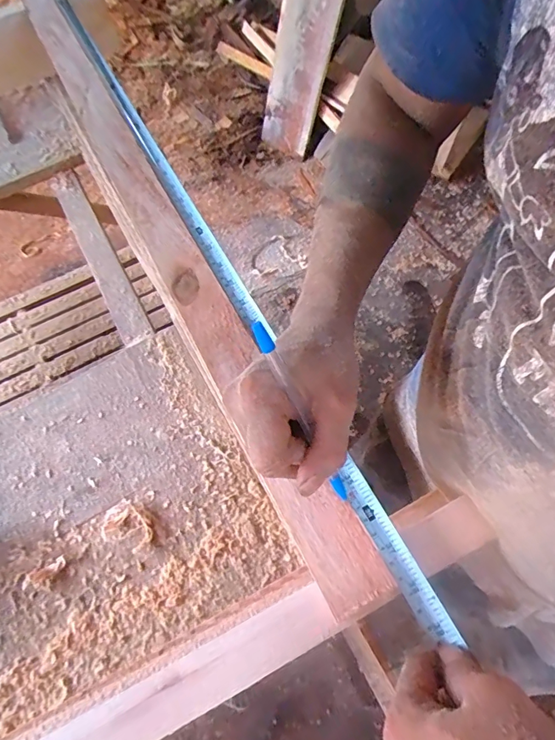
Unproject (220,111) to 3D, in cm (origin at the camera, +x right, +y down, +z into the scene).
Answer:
(-26.2, -119.5, 199.8)

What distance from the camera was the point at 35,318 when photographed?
1.019 m

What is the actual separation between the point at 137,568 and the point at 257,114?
2021 mm

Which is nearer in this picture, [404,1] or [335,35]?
[404,1]

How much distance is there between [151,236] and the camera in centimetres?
43.0

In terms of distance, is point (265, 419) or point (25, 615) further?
point (25, 615)

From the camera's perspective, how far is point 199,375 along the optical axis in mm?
517

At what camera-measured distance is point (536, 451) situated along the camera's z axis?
221 mm

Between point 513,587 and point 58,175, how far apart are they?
85.1 centimetres

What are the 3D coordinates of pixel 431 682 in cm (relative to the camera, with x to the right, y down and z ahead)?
(7.9, 16.1, 22.3)

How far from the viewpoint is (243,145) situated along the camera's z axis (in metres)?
1.881

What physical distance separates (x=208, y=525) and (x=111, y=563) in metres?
0.105

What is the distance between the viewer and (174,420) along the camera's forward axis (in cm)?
49.2

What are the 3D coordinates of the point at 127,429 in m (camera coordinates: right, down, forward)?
(-0.172, 0.068, 0.496)

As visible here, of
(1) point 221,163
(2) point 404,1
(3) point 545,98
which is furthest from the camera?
(1) point 221,163

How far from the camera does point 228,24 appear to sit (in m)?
2.204

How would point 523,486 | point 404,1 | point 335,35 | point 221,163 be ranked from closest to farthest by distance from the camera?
point 523,486
point 404,1
point 335,35
point 221,163

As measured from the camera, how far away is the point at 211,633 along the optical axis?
0.312 m

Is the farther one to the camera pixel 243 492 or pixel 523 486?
pixel 243 492

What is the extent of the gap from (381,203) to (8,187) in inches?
26.11

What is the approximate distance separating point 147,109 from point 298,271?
1.258 m

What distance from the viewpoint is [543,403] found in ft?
0.710

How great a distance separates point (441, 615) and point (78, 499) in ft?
1.238
